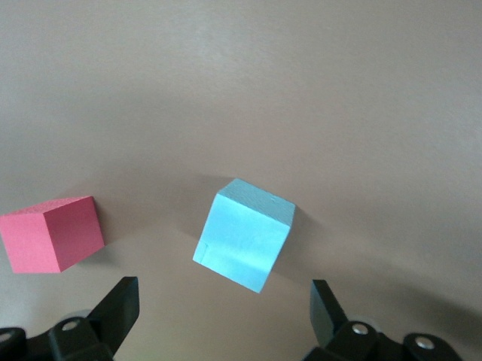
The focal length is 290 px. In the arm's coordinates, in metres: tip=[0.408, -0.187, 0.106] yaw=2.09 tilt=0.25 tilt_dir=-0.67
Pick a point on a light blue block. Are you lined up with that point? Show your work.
Light blue block: at (248, 222)
Where the gripper would land: (246, 254)
Offset right in the picture ≈ 0.003 m
Offset up in the picture ≈ 0.025 m
Picture right, in the arm's axes = (cos(yaw), sin(yaw)) = (cos(2.09), sin(2.09)) = (-0.496, 0.868)
Picture up, in the arm's axes = (-sin(yaw), cos(yaw)) = (-0.868, -0.496)
Move = offset right × picture right + offset up × picture up = 0.003 × (-0.496, 0.868) + 0.025 × (-0.868, -0.496) = (-0.023, -0.010) m
Target = tip + move = (0.408, -0.187) + (-0.023, -0.010) = (0.385, -0.197) m
Distance to move = √((-0.023)² + (-0.010)²) = 0.025 m
Lined up (within 0.02 m)? 0.025 ≥ 0.02, so no
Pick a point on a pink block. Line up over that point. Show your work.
Pink block: at (49, 236)
Where the gripper would land: (246, 254)
Offset right in the picture ≈ -0.184 m
Offset up in the picture ≈ -0.001 m
Picture right, in the arm's axes = (cos(yaw), sin(yaw)) = (cos(2.09), sin(2.09)) = (-0.496, 0.868)
Picture up, in the arm's axes = (-sin(yaw), cos(yaw)) = (-0.868, -0.496)
Move = offset right × picture right + offset up × picture up = -0.184 × (-0.496, 0.868) + (-0.001) × (-0.868, -0.496) = (0.092, -0.159) m
Target = tip + move = (0.408, -0.187) + (0.092, -0.159) = (0.500, -0.346) m
Distance to move = √(0.092² + (-0.159)²) = 0.184 m
Lined up before the move (within 0.02 m)? 0.184 ≥ 0.02, so no
